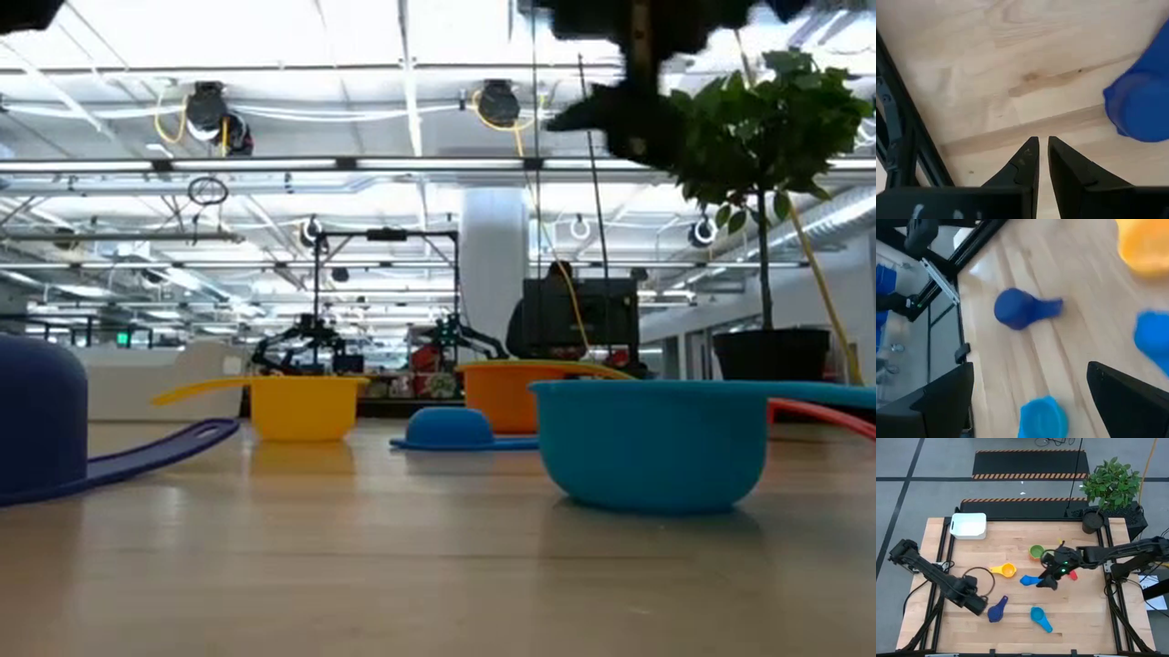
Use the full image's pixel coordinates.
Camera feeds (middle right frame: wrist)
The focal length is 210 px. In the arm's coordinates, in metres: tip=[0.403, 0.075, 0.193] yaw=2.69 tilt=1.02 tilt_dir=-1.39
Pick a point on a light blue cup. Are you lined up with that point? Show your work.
Light blue cup: at (1165, 336)
Where the gripper would land if it went straight down: (1134, 397)
Gap right in the image ≈ 0.047 m
Gap up in the image ≈ 0.056 m
Image right, in the arm's axes = (cos(yaw), sin(yaw)) = (cos(2.69), sin(2.69)) = (-0.900, 0.436)
Image up, in the arm's axes = (-sin(yaw), cos(yaw)) = (-0.436, -0.900)
Move = gap right × image right + gap up × image up = 0.047 × (-0.900, 0.436) + 0.056 × (-0.436, -0.900) = (-0.067, -0.030) m
Target = tip + move = (0.403, 0.075) + (-0.067, -0.030) = (0.336, 0.045) m
Distance to move = √((-0.067)² + (-0.030)²) = 0.073 m
Lined up (within 0.02 m)? 0.073 ≥ 0.02, so no
